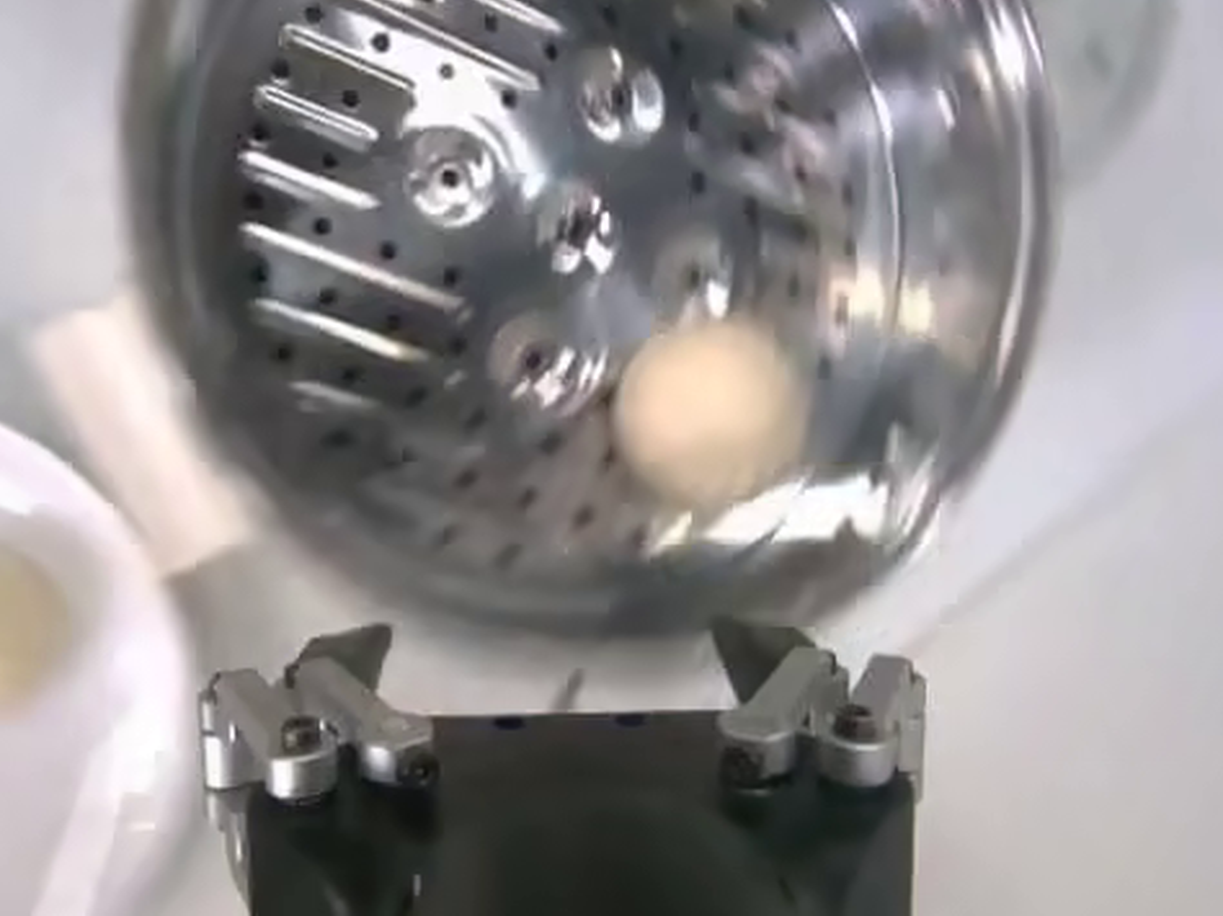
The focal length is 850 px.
How broad is the lone bun, in centimeters?
=> 7.2
Distance between the steamer seen at x=592, y=277 and the lone bun seen at x=715, y=401 please
(in centimeters)
=> 7.0
depth from camera for the lone bun
(in centimeters)
=> 31.0
